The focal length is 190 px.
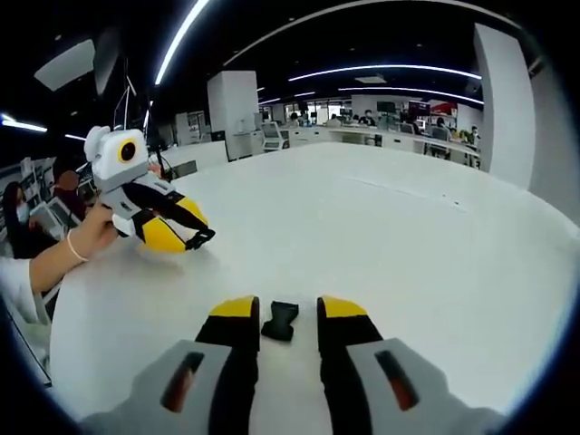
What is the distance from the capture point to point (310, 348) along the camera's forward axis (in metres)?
0.100

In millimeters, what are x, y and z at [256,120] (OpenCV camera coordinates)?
(-718, -2126, 3766)

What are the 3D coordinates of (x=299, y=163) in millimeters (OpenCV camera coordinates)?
(30, -160, 559)

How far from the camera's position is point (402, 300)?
0.395ft

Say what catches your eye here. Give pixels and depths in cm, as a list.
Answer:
- table [435, 272]: 13.7 cm
- white pillar [234, 112]: 401.5 cm

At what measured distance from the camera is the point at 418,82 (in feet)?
10.579

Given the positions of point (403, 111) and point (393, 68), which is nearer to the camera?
point (393, 68)

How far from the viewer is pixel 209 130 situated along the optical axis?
180.76 inches

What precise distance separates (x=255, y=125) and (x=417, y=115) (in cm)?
429.2

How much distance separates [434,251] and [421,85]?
18.851ft

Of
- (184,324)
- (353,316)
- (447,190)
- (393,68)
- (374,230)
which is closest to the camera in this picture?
(353,316)

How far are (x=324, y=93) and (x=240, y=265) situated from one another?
6.094 meters

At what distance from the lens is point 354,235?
0.209m

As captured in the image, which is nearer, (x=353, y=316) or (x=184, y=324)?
(x=353, y=316)

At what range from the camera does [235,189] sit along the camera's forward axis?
382 millimetres

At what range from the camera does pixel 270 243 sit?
207mm

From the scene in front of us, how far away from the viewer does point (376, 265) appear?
6.34 inches

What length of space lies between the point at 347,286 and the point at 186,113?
5.928 meters
